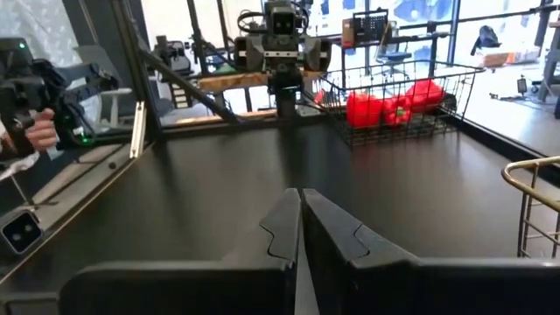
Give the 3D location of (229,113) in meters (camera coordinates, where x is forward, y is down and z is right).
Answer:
(0.765, -0.119, -0.141)

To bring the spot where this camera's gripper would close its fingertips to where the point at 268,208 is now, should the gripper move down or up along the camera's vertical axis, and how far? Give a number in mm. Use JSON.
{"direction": "down", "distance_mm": 54}

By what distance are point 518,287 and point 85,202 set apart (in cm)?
57.6

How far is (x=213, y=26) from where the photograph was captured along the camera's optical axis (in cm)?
318.2

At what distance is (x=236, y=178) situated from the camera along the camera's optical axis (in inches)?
19.80

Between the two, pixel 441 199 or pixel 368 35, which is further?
pixel 368 35

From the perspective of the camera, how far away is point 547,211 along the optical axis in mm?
339

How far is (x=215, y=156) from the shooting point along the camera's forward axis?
610 millimetres

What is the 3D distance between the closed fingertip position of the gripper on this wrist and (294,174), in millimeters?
384

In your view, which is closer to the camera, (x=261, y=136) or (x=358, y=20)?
(x=261, y=136)

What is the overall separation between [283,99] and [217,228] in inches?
16.62

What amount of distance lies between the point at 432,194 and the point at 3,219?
56.3 cm

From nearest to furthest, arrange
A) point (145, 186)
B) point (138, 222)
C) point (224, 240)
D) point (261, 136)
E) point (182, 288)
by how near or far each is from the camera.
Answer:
point (182, 288)
point (224, 240)
point (138, 222)
point (145, 186)
point (261, 136)

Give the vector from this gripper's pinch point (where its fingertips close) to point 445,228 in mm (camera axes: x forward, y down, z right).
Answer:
(220, 64, 179)

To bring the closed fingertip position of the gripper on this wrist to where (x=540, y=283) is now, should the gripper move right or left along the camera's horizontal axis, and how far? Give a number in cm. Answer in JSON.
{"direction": "right", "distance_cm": 2.2}

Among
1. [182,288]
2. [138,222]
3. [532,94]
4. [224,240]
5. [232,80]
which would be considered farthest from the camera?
[532,94]

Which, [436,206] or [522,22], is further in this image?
[522,22]

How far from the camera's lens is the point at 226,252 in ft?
1.105

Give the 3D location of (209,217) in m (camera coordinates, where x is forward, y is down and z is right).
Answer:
(0.405, 0.084, -0.103)

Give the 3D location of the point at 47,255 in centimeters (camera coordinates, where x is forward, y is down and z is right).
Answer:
(36.8, 12.6, -30.5)

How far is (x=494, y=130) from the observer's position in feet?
1.713

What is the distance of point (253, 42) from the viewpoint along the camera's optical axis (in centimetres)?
52.3

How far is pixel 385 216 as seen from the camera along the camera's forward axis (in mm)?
363

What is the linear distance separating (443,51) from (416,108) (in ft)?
12.687

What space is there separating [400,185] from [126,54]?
0.687 m

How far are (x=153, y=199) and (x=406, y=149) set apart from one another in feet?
1.497

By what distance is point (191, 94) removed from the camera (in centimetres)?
74.7
